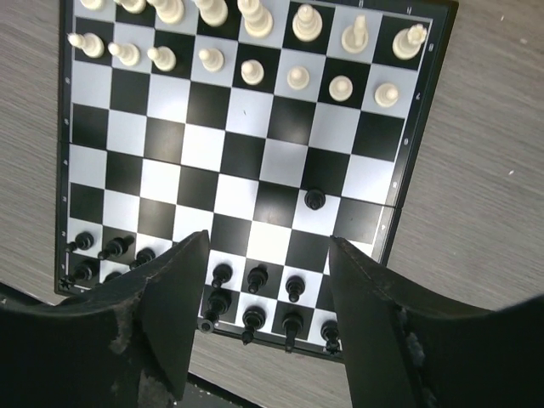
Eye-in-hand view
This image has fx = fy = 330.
Q: To approach the white pawn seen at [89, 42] from its side facing away from the gripper, should you come in from the right or left, in the camera's view? Answer in JSON.
A: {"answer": "left"}
Q: Pulling the small black-and-white checked chessboard seen at [176, 153] toward the side edge of the photo it's farthest from: right or left? Answer in JSON.
A: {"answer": "right"}
Q: Say someone nudges the small black-and-white checked chessboard seen at [176, 153] straight toward the middle of the picture. Would it slide right or left? Answer in JSON.
A: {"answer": "right"}
